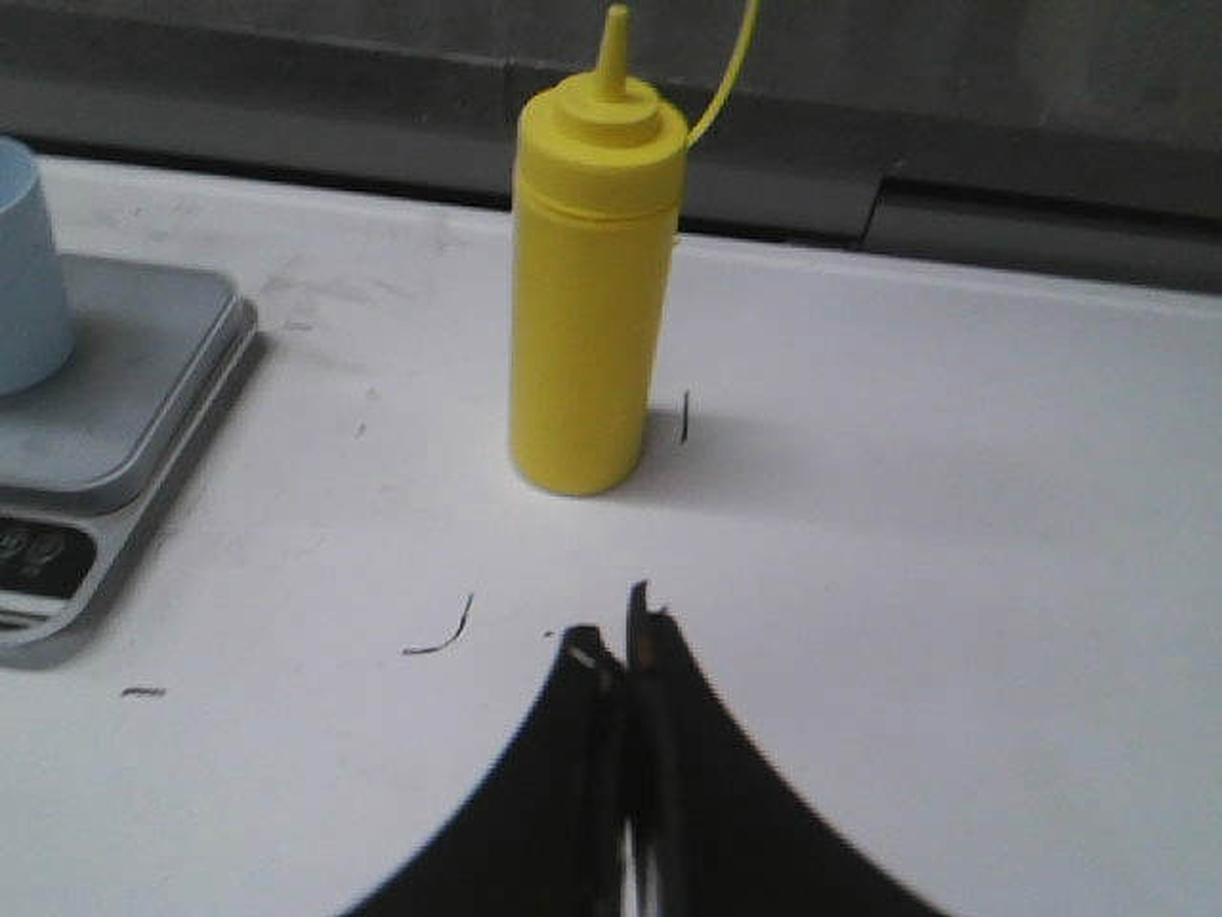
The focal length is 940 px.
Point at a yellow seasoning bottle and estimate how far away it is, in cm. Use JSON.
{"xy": [600, 138], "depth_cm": 31.9}
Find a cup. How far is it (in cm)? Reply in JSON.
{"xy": [35, 319], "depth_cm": 37.9}
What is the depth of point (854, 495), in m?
0.45
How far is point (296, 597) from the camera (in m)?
0.38
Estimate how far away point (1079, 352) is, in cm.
54.5
